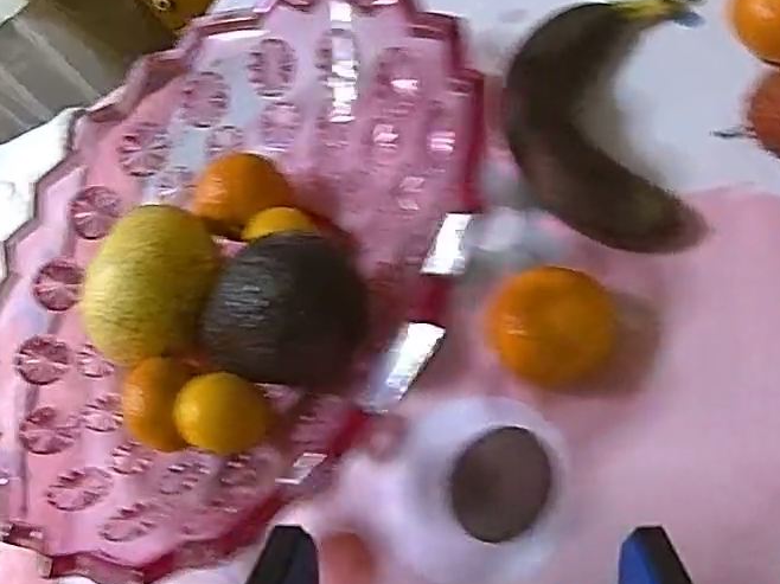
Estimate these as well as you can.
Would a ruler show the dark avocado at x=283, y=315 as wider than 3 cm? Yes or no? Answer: yes
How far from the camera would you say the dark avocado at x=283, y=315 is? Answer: 24.6 cm
